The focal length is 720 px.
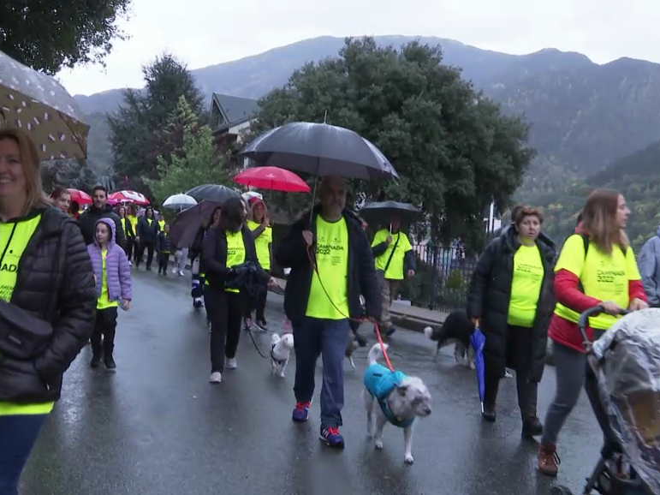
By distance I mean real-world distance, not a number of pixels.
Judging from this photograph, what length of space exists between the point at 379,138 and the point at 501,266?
14528mm

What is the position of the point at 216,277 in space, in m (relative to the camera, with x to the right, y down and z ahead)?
(-1.23, 0.33, 7.64)

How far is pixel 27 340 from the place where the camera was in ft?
9.04

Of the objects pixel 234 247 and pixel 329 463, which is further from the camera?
pixel 234 247

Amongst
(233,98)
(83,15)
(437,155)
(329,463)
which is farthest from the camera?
(233,98)

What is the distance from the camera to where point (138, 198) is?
23151 mm

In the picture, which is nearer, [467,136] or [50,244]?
[50,244]

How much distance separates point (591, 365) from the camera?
349 cm

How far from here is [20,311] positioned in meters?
2.77

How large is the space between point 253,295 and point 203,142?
2467 cm

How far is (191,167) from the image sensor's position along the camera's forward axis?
3128cm

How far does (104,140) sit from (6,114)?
225ft

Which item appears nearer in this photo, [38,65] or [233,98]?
[38,65]

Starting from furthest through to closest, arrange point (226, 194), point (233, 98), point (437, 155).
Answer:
point (233, 98), point (437, 155), point (226, 194)

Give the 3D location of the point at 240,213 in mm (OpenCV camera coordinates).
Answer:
(-990, -376, 7900)

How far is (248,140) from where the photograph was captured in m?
28.7

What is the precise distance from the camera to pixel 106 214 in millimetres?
8103

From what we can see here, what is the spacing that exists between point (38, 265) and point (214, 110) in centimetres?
4942

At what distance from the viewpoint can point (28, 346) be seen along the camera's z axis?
276 cm

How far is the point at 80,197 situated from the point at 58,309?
446 inches

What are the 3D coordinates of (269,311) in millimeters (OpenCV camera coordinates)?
(-1214, 1270, 14203)

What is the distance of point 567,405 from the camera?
204 inches

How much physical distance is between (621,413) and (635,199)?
56.5ft
